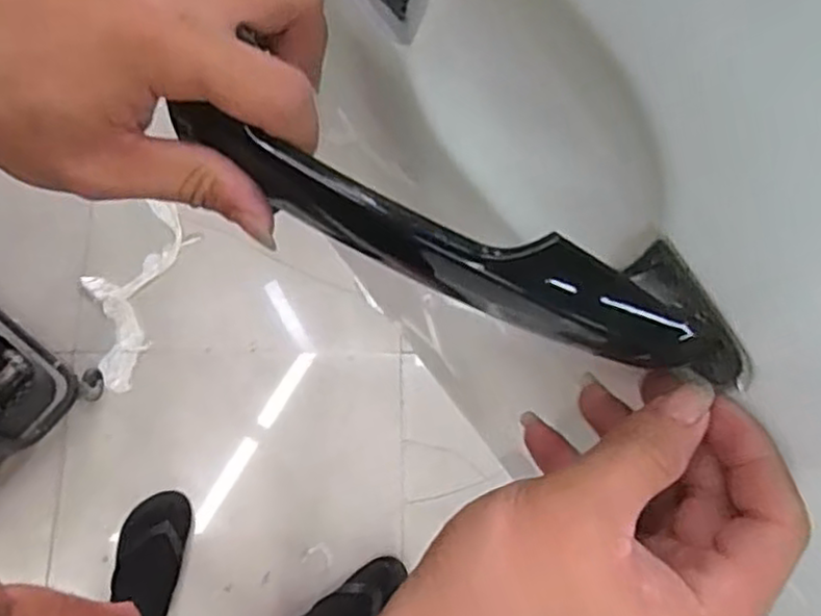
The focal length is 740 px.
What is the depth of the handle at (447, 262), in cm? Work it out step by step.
Opposite edges: (179, 137), (708, 295)
Actual span ≈ 19.1 cm
Span in the image = √((708 − 179)² + (295 − 137)²) = 552 px
Distance from the camera = focal length × actual span / span in the image = 740 × 19.1 / 552 = 25.6 cm
